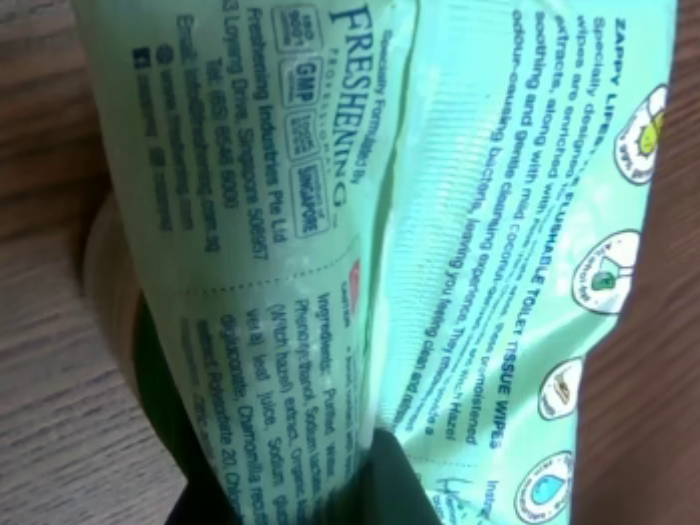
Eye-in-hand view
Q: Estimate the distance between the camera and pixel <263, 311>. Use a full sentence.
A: Measured from the camera, pixel <263, 311> is 6.8 centimeters away.
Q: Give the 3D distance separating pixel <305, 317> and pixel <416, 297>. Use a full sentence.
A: distance from pixel <305, 317> to pixel <416, 297> is roughly 3.4 centimeters
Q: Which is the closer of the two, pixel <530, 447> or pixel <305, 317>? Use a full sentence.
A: Of pixel <530, 447> and pixel <305, 317>, the camera is closer to pixel <305, 317>.
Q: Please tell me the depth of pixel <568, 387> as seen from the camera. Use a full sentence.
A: The distance from the camera to pixel <568, 387> is 11.6 centimeters.
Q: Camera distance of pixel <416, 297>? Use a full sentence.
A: The picture puts pixel <416, 297> at a depth of 10.0 centimeters.
